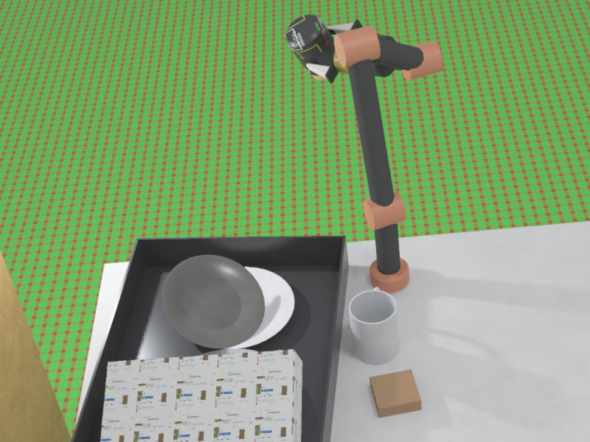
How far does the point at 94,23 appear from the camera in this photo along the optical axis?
4411 mm

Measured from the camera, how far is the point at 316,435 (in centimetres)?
180.8

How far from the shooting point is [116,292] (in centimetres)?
212.8

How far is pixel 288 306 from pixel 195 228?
4.578 ft

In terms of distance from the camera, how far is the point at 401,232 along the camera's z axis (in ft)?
10.694

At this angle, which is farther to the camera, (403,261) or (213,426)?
(403,261)

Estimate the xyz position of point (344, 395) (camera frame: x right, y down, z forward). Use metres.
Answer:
(0.083, 0.292, 1.871)

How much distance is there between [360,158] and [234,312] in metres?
1.620

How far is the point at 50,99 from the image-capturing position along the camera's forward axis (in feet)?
13.197

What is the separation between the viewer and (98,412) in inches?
74.09

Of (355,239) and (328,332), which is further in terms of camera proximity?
(355,239)

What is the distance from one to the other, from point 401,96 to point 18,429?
2011 millimetres

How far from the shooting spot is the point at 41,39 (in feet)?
14.303

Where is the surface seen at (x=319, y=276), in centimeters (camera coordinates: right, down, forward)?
(4.6, 10.4, 209.4)

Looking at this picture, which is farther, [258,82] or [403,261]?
[258,82]

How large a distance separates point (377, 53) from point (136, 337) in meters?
0.675

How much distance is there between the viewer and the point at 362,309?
1.929 metres
